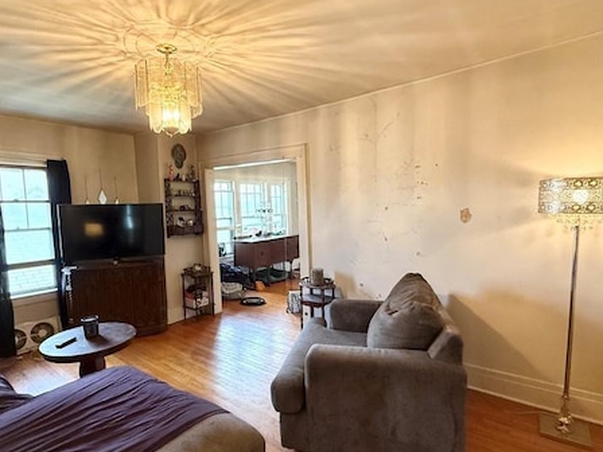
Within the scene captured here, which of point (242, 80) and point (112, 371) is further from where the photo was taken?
point (242, 80)

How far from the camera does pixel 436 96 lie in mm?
2994

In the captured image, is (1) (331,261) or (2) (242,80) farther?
(1) (331,261)

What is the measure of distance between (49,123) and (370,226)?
139 inches

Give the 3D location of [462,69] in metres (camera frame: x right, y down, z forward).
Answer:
(1.17, -1.15, 2.85)

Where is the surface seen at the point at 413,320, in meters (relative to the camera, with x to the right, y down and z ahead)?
(0.60, 0.52, 2.04)

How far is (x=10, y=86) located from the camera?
8.61 feet

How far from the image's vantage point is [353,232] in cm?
356

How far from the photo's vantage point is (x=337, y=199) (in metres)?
3.64

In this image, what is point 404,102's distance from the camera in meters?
3.16

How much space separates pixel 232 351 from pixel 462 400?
90.6 inches

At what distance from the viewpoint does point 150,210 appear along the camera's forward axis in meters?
4.15

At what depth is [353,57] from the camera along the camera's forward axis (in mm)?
2473

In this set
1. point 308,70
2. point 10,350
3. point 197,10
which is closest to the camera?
point 197,10

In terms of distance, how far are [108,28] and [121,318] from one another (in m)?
3.02

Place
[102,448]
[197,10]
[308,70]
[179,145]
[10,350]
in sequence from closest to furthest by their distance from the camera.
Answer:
[102,448] → [197,10] → [308,70] → [10,350] → [179,145]

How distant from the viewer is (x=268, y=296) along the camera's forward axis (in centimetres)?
573

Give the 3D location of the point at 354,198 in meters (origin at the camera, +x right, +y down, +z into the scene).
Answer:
(0.48, -0.25, 3.52)

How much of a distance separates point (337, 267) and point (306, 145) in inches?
50.3

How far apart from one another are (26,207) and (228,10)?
3291mm

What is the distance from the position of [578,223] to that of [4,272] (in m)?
4.65

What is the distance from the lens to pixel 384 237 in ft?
11.0
